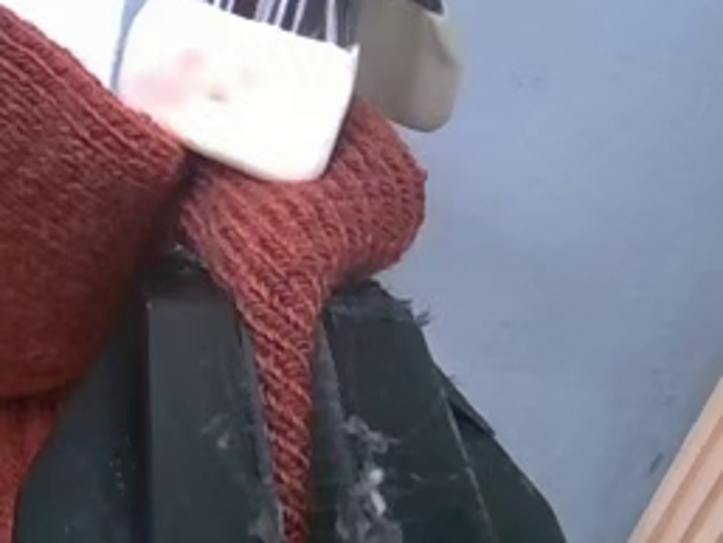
- Where along the depth axis is point (x=279, y=310), counting from the camera?
a. 79 mm b. 117 mm
- a. 79 mm
- Quick one: depth of point (x=319, y=218)?
a. 83 mm b. 39 mm
- a. 83 mm
- What is the depth value of point (x=274, y=29)?
a. 161 mm b. 82 mm
- b. 82 mm
- I'd like to know the distance between point (x=187, y=108) and point (x=181, y=21).
- 7 mm.
